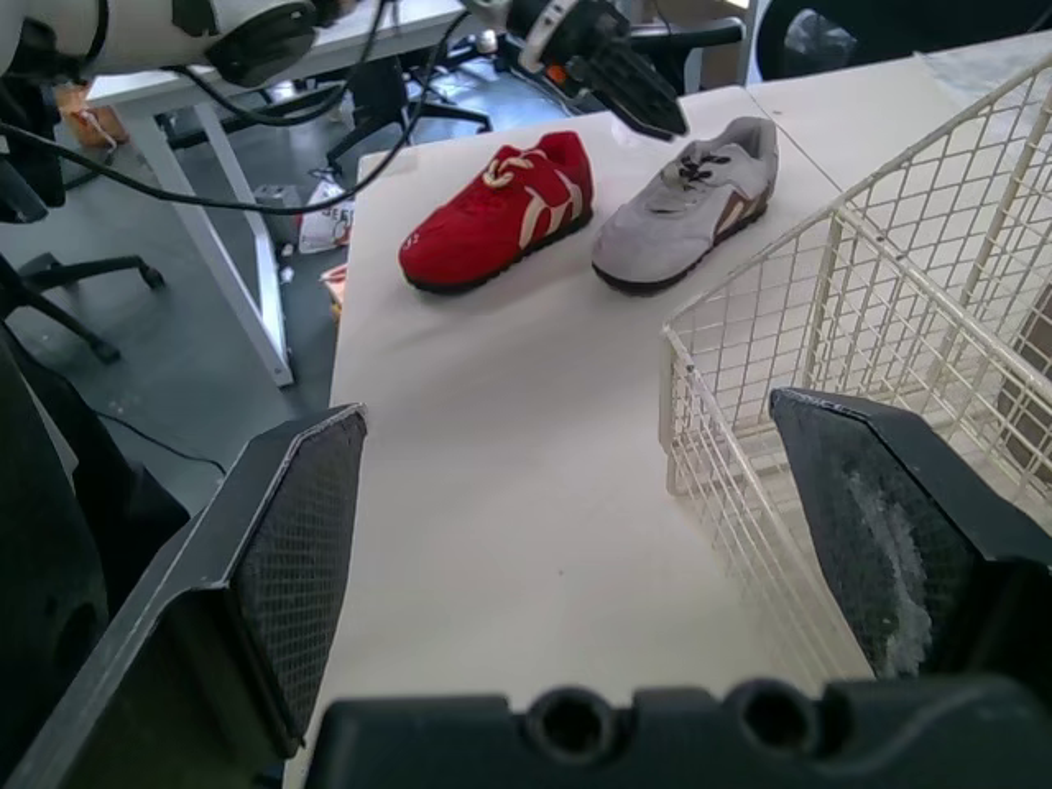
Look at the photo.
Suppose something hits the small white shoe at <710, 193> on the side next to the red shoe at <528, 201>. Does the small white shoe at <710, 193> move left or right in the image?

Right

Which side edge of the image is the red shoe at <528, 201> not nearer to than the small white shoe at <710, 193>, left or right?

Right

